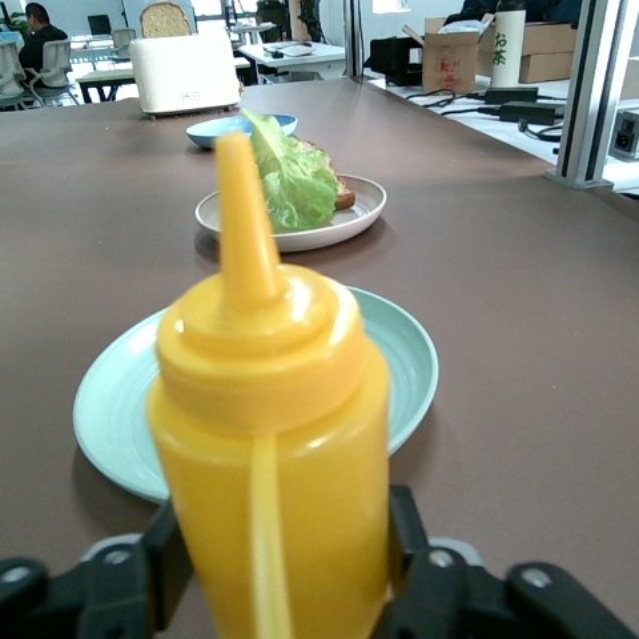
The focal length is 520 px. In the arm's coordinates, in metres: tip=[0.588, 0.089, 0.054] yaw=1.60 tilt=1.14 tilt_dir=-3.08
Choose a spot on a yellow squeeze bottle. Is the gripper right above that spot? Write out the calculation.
Yellow squeeze bottle: pixel (269, 400)
Going straight down, the gripper lands at: (314, 612)
Error right in the image ~ 0.007 m, after correcting for the viewing angle (in raw pixels, the point is left of the landing spot)
Error up in the image ~ -0.047 m, after correcting for the viewing angle (in raw pixels, the point is above the landing spot)
Image right, in the arm's axes = (cos(yaw), sin(yaw)) = (cos(1.60), sin(1.60)) = (-0.029, 1.000)
Image up, in the arm's axes = (-sin(yaw), cos(yaw)) = (-1.000, -0.029)
Move = error right * image right + error up * image up = 0.007 * (-0.029, 1.000) + (-0.047) * (-1.000, -0.029) = (0.047, 0.008) m
Goal = tip + move = (0.588, 0.089) + (0.047, 0.008) = (0.635, 0.097) m
Distance to move = sqrt(0.047**2 + 0.008**2) = 0.048 m
Lined up (within 0.02 m)? 0.048 >= 0.02, so no
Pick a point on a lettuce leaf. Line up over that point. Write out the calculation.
Lettuce leaf: pixel (298, 180)
Going straight down, the gripper lands at: (314, 612)
Error right in the image ~ -0.016 m
Error up in the image ~ 0.419 m
Image right, in the arm's axes = (cos(yaw), sin(yaw)) = (cos(1.60), sin(1.60)) = (-0.029, 1.000)
Image up, in the arm's axes = (-sin(yaw), cos(yaw)) = (-1.000, -0.029)
Move = error right * image right + error up * image up = -0.016 * (-0.029, 1.000) + 0.419 * (-1.000, -0.029) = (-0.419, -0.028) m
Goal = tip + move = (0.588, 0.089) + (-0.419, -0.028) = (0.169, 0.061) m
Distance to move = sqrt((-0.419)**2 + (-0.028)**2) = 0.420 m
Lined up to begin with (within 0.02 m)? 0.420 >= 0.02, so no
